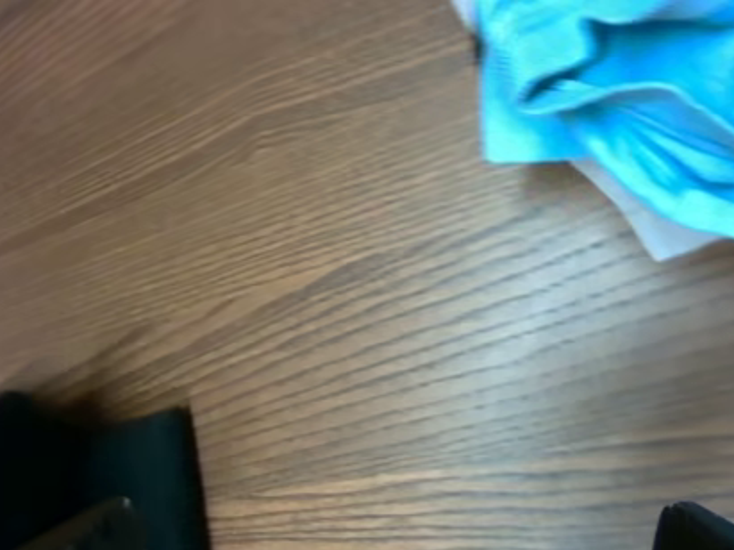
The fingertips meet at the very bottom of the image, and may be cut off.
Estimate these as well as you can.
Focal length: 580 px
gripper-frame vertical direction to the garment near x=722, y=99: up
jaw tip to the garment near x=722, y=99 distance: 14.8 cm
